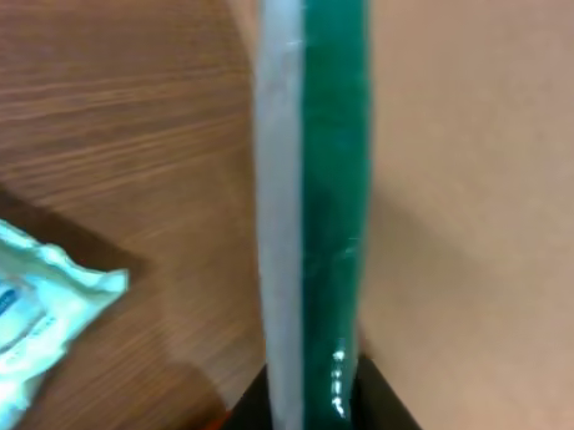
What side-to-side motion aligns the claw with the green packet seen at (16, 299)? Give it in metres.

I'd say 0.104 metres to the left.

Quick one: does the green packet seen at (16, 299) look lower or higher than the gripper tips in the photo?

In the photo, the green packet seen at (16, 299) appears higher than the gripper tips.

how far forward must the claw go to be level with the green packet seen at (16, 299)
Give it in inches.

Around 1.6 inches to go.

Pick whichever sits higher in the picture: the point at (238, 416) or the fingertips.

In the picture, the fingertips appear higher than the point at (238, 416).

